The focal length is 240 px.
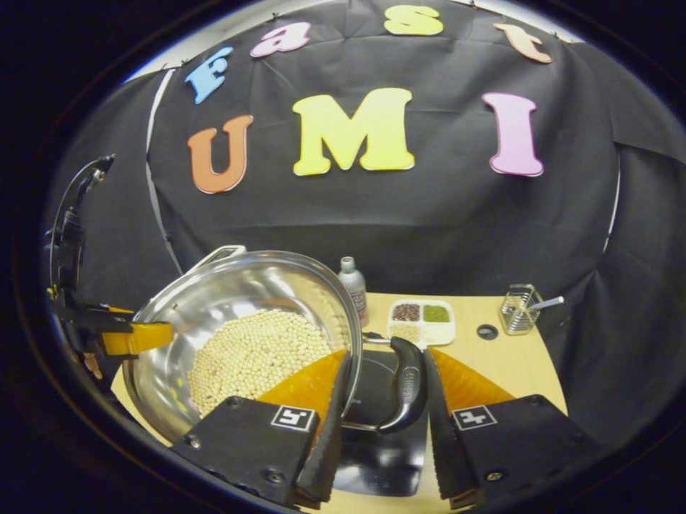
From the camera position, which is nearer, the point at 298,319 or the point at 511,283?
the point at 298,319

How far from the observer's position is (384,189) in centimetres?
63.3

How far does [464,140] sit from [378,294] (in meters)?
0.560

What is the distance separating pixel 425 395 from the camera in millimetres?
90

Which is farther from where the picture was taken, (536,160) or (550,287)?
(550,287)

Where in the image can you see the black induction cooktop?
[381, 457]

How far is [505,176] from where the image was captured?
1.605 ft

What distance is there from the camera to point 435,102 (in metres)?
0.468

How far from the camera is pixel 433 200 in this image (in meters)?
0.600

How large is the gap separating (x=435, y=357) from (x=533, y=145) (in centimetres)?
70.3

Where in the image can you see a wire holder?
(519, 308)

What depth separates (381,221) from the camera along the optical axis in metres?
0.672

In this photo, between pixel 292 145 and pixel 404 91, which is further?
pixel 292 145

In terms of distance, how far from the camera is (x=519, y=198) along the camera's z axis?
1.642 ft

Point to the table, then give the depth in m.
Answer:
(516, 364), 0.323 m

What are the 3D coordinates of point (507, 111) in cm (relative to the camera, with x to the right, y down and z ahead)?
(42.7, -47.7, 38.7)

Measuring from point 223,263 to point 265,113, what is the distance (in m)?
0.635

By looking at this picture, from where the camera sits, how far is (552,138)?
365mm

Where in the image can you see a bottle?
(354,286)

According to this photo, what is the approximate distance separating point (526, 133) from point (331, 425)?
2.512 feet

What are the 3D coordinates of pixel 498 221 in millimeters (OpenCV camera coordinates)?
(450, -124, 559)
